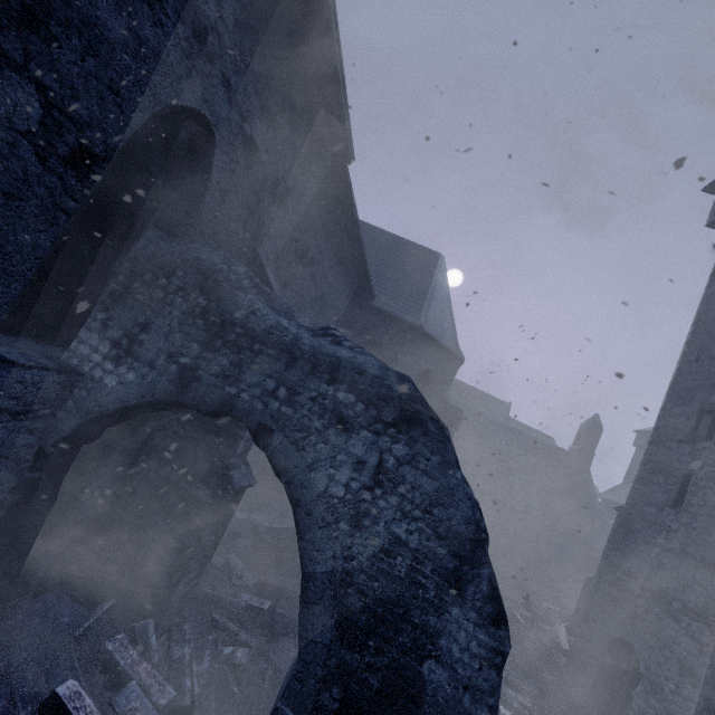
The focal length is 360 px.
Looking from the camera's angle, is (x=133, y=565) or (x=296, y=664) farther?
(x=133, y=565)

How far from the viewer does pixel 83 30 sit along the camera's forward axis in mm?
2305

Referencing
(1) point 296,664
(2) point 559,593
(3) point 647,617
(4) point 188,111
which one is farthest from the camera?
(2) point 559,593

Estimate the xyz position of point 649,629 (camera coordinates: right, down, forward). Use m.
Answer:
(5.84, 5.44, 7.15)

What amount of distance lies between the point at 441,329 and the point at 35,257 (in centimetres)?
1354

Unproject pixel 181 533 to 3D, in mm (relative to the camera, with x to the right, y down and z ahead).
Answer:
(-2151, 2151, 4371)

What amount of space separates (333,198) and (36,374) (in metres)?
6.02

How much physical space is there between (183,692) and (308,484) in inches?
121

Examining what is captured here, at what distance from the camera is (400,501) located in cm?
263

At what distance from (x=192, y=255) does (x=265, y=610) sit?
4.99m

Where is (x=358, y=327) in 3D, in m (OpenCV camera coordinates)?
(0.02, -1.16, 14.05)

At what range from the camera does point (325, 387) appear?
117 inches

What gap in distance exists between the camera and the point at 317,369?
303cm

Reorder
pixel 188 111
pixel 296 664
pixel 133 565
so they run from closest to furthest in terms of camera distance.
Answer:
pixel 296 664
pixel 188 111
pixel 133 565

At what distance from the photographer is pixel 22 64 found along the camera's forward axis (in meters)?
2.12

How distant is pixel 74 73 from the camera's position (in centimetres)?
236

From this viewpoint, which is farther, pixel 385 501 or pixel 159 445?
pixel 159 445

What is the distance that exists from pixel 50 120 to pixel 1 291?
1.21 meters

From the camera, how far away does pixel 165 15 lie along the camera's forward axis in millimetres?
2707

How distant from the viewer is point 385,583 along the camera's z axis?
249cm

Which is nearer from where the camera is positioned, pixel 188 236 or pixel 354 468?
pixel 354 468

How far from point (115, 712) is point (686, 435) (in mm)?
11442

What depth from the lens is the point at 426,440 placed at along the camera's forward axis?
2703mm
